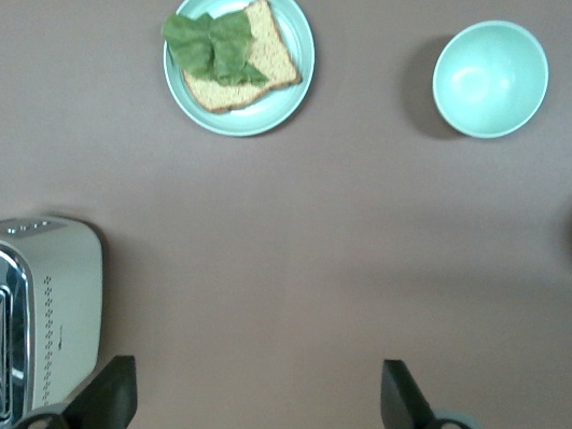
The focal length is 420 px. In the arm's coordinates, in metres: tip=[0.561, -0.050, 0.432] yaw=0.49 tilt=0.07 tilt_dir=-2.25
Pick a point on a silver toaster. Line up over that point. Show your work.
Silver toaster: pixel (19, 279)
Spot straight below the gripper: (298, 232)
Offset right in the picture ~ -0.293 m
Offset up in the picture ~ -0.024 m
Picture right, in the arm's axes = (cos(yaw), sin(yaw)) = (cos(0.49), sin(0.49)) = (0.882, 0.471)
Picture up, in the arm's axes = (-sin(yaw), cos(yaw)) = (-0.471, 0.882)
Move = offset right * picture right + offset up * picture up = -0.293 * (0.882, 0.471) + (-0.024) * (-0.471, 0.882) = (-0.247, -0.159) m
New position = tip + move = (0.561, -0.050) + (-0.247, -0.159) = (0.314, -0.209) m
Length of the move = sqrt((-0.247)**2 + (-0.159)**2) = 0.294 m
Lined up already (within 0.02 m)? 0.294 >= 0.02, so no
